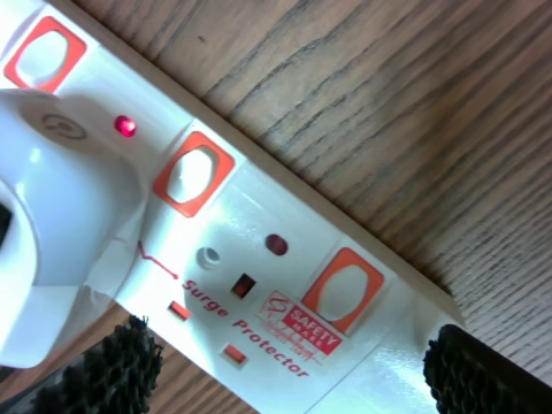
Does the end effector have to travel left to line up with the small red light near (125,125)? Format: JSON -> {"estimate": true}
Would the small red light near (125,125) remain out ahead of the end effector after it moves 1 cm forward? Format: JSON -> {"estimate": true}
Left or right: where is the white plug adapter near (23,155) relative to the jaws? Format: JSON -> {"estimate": "left"}
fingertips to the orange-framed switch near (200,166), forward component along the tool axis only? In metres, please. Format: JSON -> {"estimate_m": 0.030}
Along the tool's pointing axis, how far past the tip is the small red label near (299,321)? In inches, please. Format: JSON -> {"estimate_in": 0.5}
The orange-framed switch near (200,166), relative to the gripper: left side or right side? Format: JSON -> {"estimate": "left"}
